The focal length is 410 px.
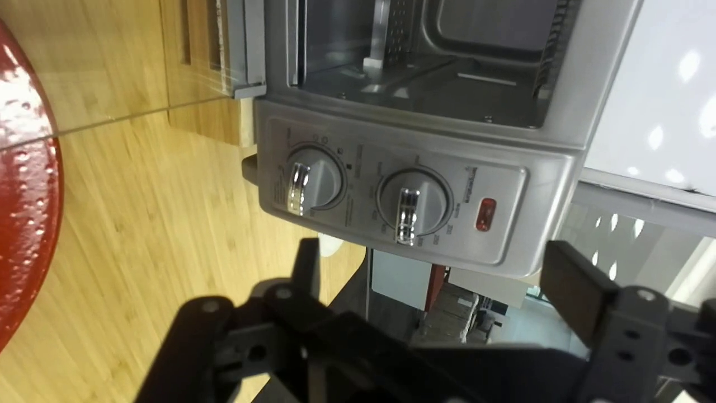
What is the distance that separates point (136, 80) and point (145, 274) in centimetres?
13.9

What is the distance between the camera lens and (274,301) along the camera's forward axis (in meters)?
0.111

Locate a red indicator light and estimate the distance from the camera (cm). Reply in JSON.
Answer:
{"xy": [486, 215], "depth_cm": 21.6}

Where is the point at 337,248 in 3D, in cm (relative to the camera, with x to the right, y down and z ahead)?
(-3.0, 6.5, 58.5)

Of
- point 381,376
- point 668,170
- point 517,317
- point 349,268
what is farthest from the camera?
point 517,317

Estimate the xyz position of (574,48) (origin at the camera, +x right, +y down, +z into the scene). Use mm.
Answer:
(96, -69, 183)

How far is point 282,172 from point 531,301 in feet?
16.568

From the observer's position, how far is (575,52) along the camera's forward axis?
0.602 feet

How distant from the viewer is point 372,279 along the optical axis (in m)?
3.418

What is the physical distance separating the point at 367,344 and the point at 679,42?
49.1cm

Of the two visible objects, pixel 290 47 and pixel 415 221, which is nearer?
pixel 415 221

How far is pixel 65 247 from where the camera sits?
24.5 cm

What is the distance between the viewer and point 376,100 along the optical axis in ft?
0.733

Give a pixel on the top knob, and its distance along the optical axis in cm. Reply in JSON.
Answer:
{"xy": [428, 204], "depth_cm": 21.4}

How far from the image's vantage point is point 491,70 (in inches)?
13.00

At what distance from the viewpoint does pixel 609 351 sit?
0.282ft

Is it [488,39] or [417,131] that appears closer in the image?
[417,131]

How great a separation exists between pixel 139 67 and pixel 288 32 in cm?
9.6

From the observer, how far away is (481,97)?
9.69 inches
